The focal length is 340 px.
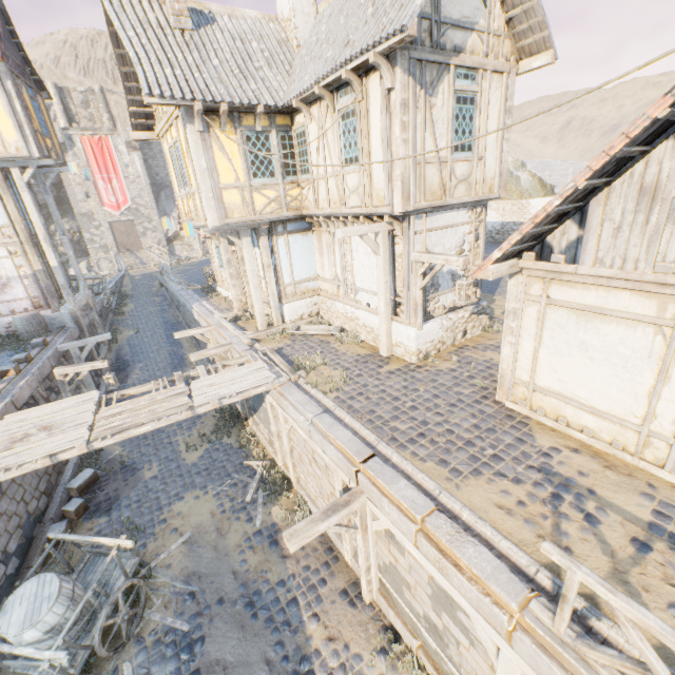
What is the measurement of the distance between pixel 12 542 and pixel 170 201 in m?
49.1

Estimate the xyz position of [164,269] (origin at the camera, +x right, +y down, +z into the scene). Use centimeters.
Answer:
(-1249, -490, 2430)

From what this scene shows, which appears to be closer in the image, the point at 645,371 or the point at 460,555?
the point at 460,555

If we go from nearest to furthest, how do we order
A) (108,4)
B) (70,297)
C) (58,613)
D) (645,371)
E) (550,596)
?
(550,596) → (645,371) → (58,613) → (108,4) → (70,297)

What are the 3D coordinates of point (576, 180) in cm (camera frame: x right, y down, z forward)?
(305, -200, 430)

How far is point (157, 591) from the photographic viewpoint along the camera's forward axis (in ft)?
24.9

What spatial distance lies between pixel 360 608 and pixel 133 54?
13.7 meters

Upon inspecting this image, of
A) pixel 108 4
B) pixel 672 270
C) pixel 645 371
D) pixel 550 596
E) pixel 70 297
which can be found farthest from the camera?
pixel 70 297

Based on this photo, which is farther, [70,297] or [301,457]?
[70,297]

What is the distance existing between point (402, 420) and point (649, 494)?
393 cm

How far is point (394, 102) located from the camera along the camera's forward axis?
7.02 metres

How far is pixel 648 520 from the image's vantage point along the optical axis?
4.64 m

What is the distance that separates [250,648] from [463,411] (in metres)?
6.21

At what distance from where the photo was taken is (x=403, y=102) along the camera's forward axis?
23.0 ft

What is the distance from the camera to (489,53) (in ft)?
26.3

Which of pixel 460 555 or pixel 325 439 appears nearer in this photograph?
pixel 460 555

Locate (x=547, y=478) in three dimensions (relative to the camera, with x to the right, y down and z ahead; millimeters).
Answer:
(3392, 2270, 5441)

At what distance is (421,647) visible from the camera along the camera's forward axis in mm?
5953

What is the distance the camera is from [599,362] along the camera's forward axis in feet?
18.2

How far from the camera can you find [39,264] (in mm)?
14508

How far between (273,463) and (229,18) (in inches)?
544

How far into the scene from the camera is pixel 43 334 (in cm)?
1419

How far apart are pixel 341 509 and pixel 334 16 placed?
12158mm
